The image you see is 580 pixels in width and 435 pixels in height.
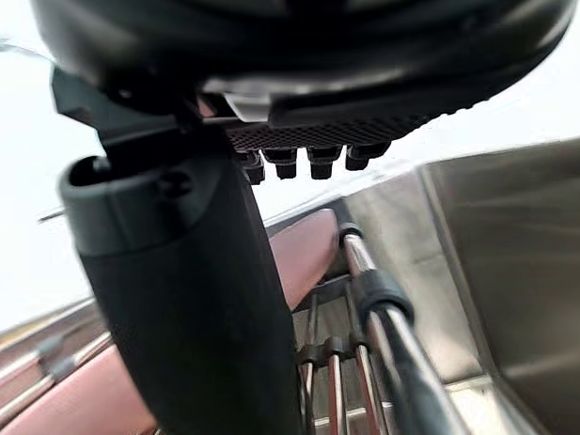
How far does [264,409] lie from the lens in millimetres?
72

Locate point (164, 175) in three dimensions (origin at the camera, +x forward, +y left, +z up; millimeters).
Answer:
(51, 22, 7)

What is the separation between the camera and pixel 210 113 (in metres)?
0.066

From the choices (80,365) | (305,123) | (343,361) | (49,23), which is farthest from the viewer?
(80,365)

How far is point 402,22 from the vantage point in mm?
46

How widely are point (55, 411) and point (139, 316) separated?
0.116m

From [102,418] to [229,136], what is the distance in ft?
0.405

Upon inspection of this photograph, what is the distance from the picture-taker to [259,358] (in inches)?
2.67

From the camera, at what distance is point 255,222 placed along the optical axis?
6.9 cm

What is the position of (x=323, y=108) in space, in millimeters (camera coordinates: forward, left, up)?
(63, -7, 24)

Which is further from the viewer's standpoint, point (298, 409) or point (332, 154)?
point (332, 154)

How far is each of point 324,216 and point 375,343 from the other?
0.100 m

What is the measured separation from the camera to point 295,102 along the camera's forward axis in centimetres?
6.2

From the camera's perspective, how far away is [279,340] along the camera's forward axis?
0.245 feet

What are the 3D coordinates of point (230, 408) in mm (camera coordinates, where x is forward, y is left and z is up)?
(65, 14, -44)

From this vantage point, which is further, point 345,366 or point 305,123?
point 345,366

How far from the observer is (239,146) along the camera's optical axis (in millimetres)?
86

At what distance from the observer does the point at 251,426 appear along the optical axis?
70mm

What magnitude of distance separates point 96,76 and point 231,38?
1.07 inches

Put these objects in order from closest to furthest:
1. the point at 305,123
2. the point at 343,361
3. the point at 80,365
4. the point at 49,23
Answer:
the point at 49,23, the point at 305,123, the point at 343,361, the point at 80,365

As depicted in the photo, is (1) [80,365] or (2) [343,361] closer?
(2) [343,361]

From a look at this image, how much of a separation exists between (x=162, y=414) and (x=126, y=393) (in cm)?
7.3

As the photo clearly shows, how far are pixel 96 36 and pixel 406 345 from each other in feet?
0.281
